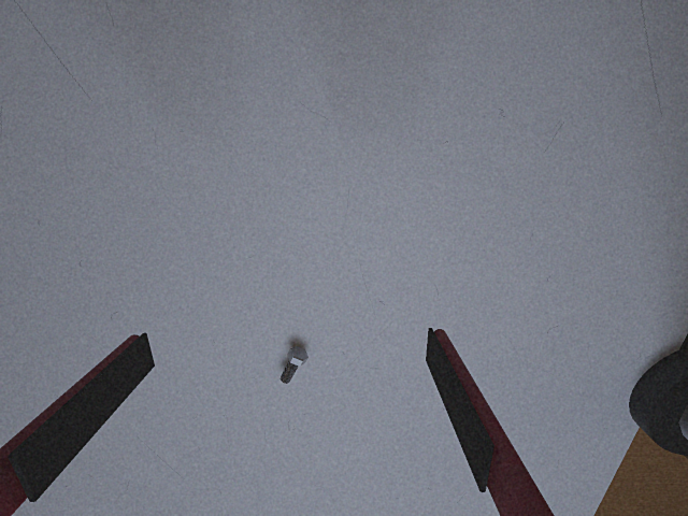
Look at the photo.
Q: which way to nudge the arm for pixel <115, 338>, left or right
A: left
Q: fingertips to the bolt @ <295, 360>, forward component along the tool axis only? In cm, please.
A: 9.5
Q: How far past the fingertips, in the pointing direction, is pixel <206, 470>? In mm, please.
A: 116
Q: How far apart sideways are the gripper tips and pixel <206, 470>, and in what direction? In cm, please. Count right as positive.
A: -10.2
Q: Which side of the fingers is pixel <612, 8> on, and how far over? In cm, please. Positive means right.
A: +14.5
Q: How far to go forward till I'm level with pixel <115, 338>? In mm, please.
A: 111
